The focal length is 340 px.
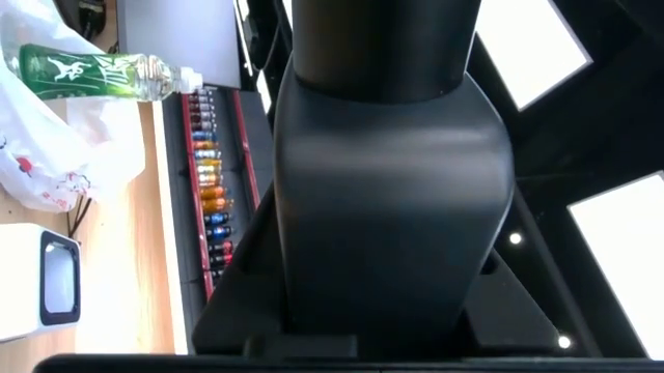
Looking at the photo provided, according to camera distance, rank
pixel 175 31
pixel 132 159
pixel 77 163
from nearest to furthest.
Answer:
pixel 77 163
pixel 132 159
pixel 175 31

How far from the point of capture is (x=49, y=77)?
429 millimetres

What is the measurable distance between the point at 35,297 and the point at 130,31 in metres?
0.737

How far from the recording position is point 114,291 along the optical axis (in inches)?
26.36

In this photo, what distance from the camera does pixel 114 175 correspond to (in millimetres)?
559

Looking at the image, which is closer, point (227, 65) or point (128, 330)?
point (128, 330)

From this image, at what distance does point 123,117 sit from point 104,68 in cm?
15.2

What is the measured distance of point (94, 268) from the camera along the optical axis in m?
0.673

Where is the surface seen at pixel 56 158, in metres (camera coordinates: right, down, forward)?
(-0.307, -0.033, 0.377)

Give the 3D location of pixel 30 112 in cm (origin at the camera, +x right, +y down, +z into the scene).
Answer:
(-30.5, -7.6, 34.3)

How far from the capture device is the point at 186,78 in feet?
1.690

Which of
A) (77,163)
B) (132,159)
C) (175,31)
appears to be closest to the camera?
(77,163)

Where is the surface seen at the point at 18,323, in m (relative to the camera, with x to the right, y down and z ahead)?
(-0.243, 0.106, 0.264)

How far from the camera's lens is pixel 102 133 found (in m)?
0.575

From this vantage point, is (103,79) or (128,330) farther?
(128,330)

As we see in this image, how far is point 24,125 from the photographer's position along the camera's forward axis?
1.126 ft

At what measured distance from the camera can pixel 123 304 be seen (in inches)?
26.25

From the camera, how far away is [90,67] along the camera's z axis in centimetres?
45.0

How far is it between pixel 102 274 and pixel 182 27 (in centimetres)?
64.0

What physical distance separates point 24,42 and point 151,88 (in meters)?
0.147

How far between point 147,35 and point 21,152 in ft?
1.950

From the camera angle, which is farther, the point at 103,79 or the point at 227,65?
the point at 227,65

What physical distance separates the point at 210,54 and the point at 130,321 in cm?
68.5
